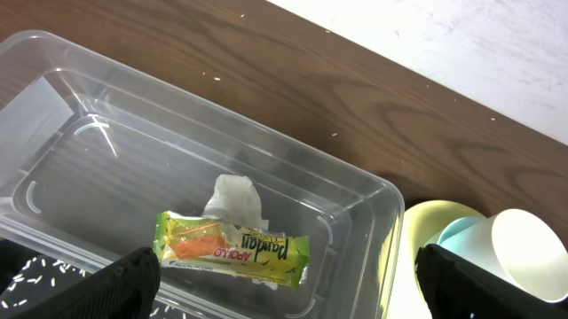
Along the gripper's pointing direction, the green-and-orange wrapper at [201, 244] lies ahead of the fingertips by 0.11 metres.
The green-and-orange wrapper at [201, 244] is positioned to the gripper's left.
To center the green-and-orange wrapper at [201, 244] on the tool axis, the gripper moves 0.07 metres left and 0.10 metres down.
